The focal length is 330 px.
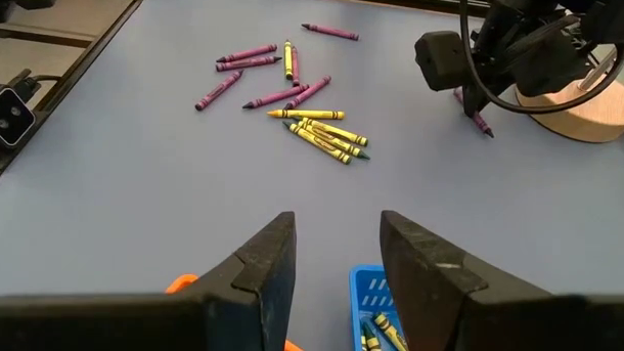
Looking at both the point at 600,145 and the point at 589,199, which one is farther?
the point at 600,145

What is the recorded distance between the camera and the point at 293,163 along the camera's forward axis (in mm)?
354

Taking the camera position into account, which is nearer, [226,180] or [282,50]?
[226,180]

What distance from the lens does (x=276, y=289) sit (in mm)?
74

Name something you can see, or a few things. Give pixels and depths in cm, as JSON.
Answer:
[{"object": "blue tray", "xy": [373, 299], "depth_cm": 25.8}]

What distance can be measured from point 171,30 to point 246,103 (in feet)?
0.650

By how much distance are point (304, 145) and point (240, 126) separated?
7.6cm

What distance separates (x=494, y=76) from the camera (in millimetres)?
369

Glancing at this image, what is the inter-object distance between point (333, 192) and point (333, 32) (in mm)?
304

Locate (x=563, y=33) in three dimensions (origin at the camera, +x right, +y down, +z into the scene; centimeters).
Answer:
(22.3, -12.6, 29.8)

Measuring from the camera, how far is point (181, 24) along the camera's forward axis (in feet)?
1.633

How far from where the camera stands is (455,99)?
457 mm

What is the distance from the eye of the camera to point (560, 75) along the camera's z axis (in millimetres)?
309

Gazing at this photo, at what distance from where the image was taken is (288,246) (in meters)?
0.086

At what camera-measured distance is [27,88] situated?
13.02 inches

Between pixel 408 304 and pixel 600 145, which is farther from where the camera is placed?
pixel 600 145

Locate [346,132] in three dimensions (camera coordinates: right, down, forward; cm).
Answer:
(3.9, -4.9, 38.0)

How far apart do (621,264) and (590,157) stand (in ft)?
0.487
